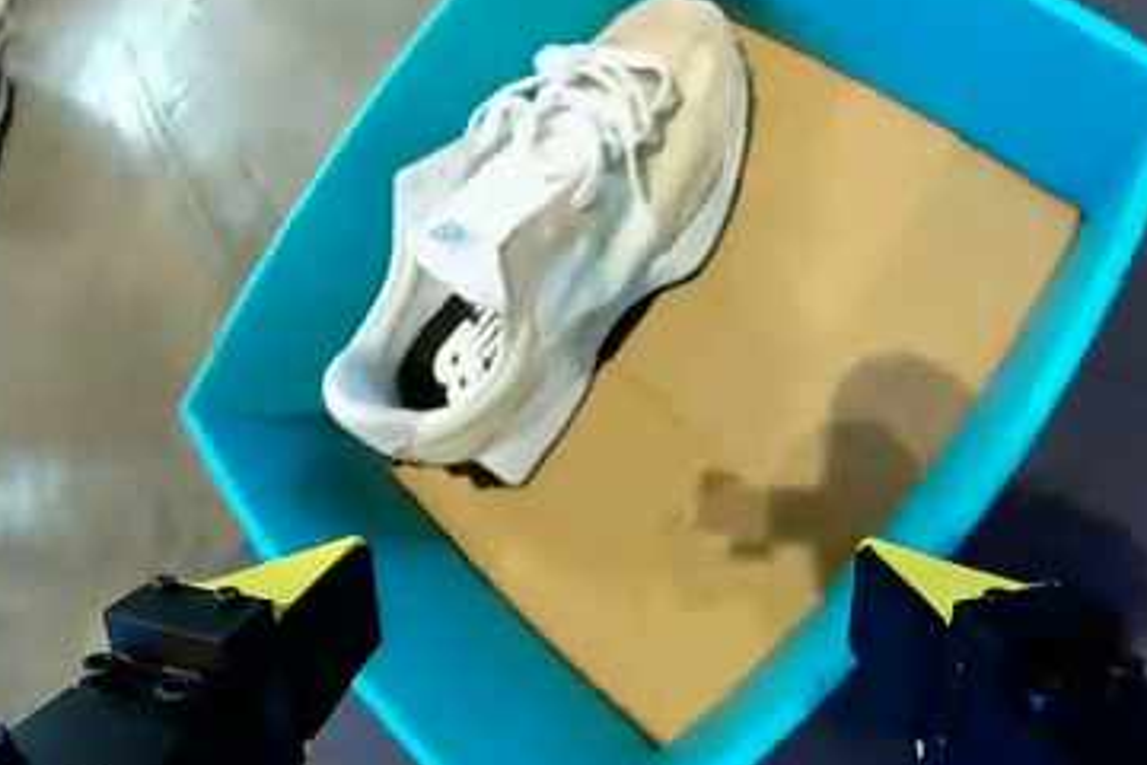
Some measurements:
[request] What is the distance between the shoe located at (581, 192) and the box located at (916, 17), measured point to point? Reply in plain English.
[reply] 0.169 m
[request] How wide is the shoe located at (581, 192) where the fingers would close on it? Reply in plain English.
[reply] About 0.116 m across.
